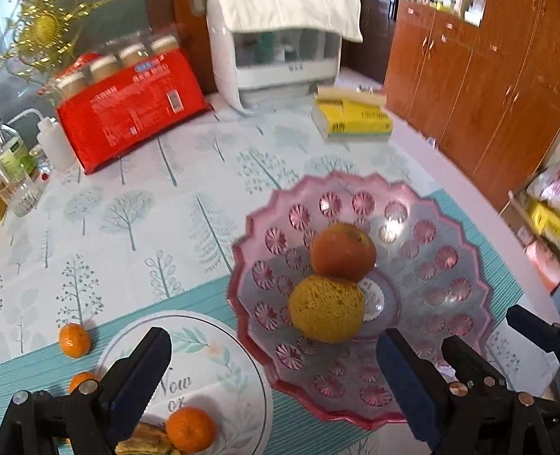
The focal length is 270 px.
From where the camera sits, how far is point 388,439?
196 millimetres

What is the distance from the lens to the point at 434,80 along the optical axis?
151.1 centimetres

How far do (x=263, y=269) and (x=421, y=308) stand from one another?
18.7 cm

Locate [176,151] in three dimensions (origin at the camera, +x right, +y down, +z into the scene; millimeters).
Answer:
(-189, -145, 468)

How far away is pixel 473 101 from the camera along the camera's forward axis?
1.29 m

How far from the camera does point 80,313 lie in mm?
269

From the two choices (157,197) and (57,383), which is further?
(157,197)

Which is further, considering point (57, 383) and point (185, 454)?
point (57, 383)

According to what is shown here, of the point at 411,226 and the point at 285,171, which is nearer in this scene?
the point at 411,226

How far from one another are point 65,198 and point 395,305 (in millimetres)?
579

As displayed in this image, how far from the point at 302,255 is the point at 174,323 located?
16.3cm

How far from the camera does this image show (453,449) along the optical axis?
0.04 m

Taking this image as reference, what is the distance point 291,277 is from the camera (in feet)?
0.94

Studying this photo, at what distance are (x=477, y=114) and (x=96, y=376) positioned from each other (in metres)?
2.06

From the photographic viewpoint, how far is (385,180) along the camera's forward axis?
12.68 inches

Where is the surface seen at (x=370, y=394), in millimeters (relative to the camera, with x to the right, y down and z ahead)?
(78, 138, 188)

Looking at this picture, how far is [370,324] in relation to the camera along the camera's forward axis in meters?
0.27

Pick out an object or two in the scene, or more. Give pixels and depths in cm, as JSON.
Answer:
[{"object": "browned banana", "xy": [148, 441], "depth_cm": 17.0}, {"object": "tangerine", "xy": [190, 428], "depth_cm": 17.6}, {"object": "white plate", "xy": [227, 368], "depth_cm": 24.5}]
